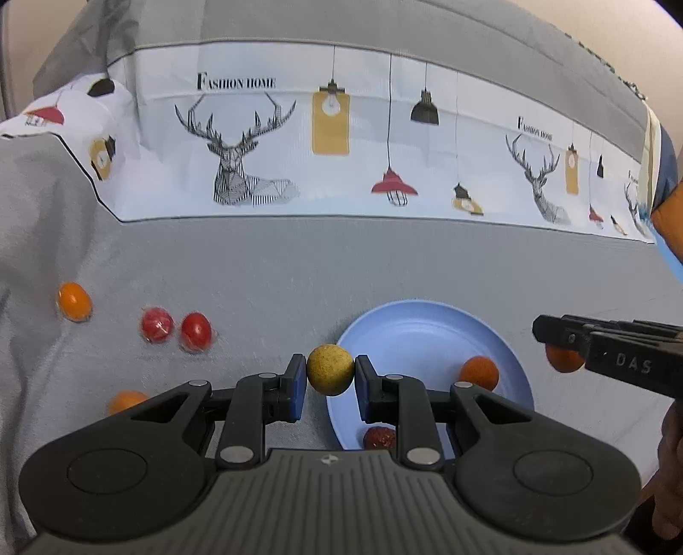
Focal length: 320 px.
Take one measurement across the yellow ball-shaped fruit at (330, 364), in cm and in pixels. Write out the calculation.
Actual size ≈ 2.6 cm
Edges: (330, 343), (330, 396)
Size in the image = 396 - 343 = 53 px
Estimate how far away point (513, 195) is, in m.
0.55
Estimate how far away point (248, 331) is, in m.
0.29
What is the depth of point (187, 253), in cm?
34.2
